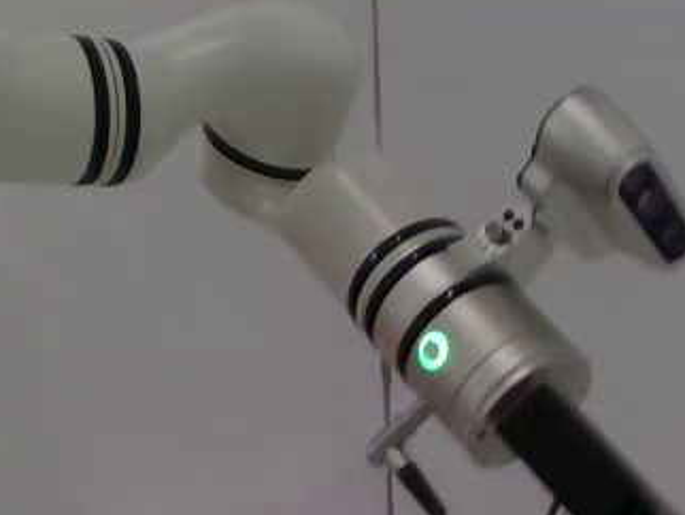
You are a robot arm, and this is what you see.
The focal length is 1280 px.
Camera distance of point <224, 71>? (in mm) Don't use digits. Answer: Four hundred thirty-two millimetres
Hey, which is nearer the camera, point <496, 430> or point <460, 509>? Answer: Point <496, 430>
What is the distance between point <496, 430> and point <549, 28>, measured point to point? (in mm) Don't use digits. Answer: Three hundred thirty-six millimetres
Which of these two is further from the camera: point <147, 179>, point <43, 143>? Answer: Point <147, 179>
